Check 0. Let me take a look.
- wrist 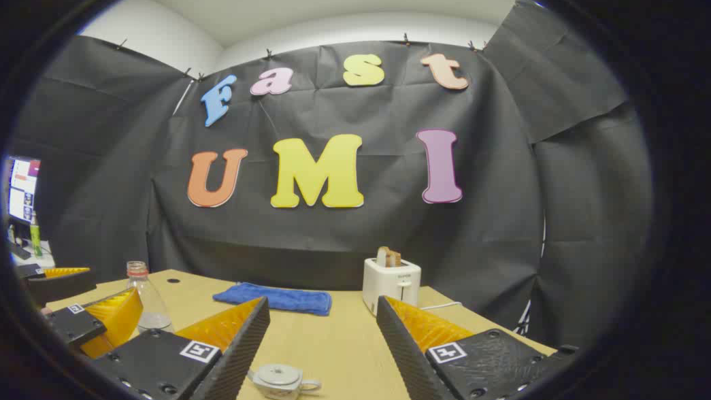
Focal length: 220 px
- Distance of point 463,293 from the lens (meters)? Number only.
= 0.672
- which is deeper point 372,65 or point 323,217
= point 372,65
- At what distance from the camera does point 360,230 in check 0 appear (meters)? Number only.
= 0.730
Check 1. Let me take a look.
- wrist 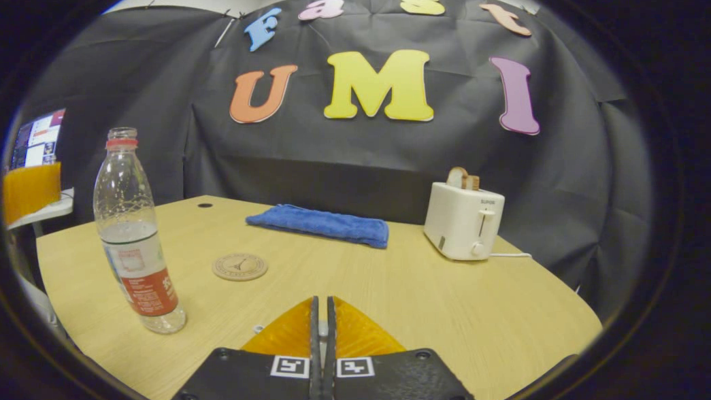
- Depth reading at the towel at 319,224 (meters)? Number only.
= 0.495
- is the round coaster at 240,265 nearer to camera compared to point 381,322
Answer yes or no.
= No
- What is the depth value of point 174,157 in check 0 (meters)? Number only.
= 0.830
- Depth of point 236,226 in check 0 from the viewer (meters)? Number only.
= 0.746
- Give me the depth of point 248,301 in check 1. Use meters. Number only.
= 0.209
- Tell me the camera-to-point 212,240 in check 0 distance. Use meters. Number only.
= 0.728
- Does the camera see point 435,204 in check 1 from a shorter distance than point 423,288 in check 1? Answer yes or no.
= No
